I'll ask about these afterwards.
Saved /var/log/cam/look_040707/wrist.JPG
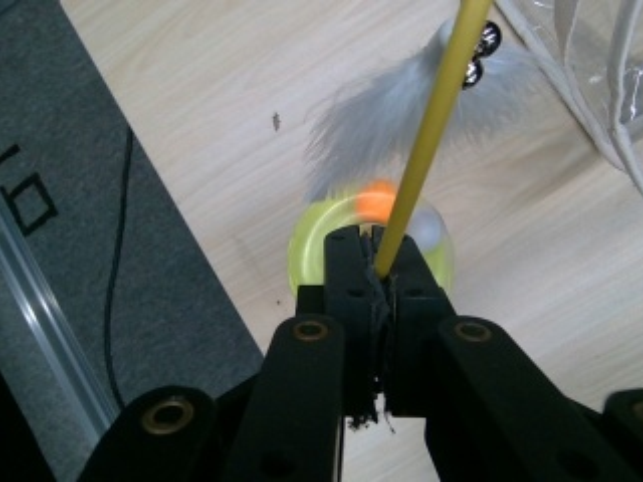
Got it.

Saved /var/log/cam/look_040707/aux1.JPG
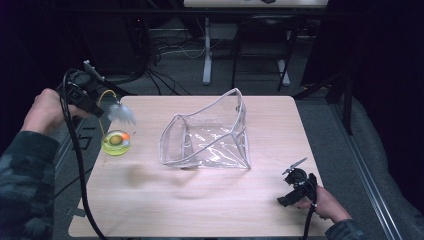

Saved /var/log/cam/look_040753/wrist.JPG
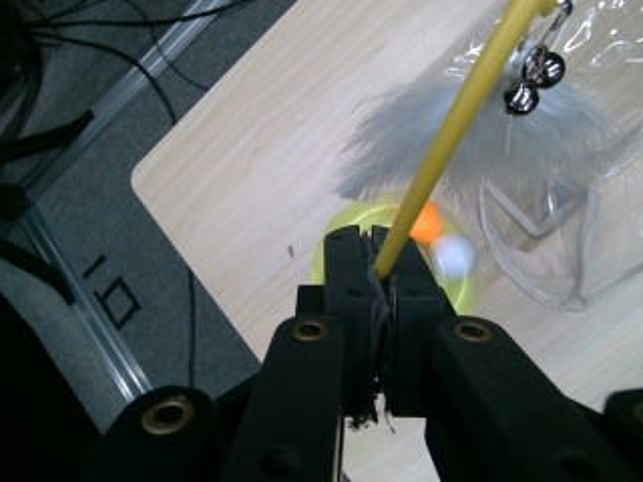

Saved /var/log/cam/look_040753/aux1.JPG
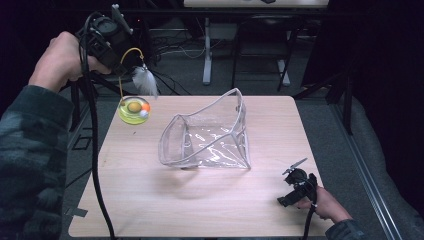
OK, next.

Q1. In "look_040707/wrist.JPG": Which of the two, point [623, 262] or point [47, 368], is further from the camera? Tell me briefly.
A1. Point [47, 368].

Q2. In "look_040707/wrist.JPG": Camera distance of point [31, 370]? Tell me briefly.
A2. 1117 millimeters.

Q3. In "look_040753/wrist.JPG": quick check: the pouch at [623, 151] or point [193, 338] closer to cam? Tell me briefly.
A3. Going with the pouch at [623, 151].

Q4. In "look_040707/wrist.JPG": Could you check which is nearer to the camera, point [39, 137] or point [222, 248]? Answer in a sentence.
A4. The closer one is point [222, 248].

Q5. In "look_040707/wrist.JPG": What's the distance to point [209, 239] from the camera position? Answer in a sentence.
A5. It's roughly 380 millimeters from the lens.

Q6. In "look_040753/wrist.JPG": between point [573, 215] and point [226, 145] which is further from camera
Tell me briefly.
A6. Farther: point [226, 145]

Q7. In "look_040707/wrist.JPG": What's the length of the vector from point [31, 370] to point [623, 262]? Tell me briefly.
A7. Roughly 1292 millimeters in a straight line.

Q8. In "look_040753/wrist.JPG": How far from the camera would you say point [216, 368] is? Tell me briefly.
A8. About 1242 millimeters from the camera.

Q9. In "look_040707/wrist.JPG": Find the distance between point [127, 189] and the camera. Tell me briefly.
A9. 1081 millimeters.

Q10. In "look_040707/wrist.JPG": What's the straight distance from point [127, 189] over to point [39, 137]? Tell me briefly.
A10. Somewhere around 274 millimeters.

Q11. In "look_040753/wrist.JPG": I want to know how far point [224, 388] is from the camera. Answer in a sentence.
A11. It's roughly 1233 millimeters from the lens.

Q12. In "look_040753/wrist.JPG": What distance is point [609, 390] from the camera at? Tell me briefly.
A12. About 415 millimeters from the camera.

